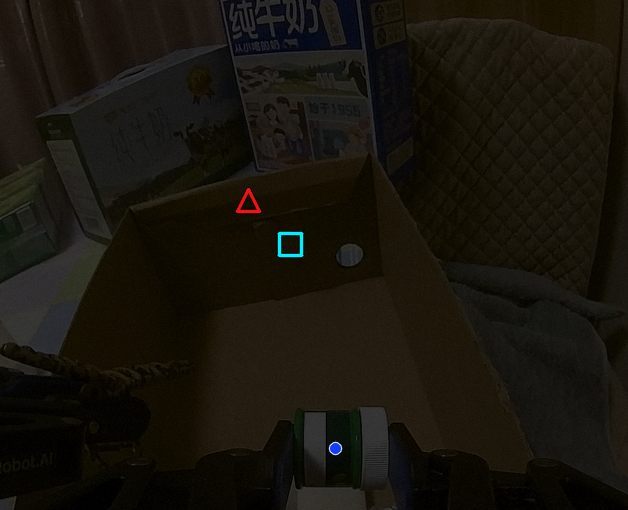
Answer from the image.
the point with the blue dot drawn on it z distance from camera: 5.0 inches
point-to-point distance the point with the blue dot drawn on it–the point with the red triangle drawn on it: 11.0 inches
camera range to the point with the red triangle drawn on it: 14.9 inches
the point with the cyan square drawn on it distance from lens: 16.0 inches
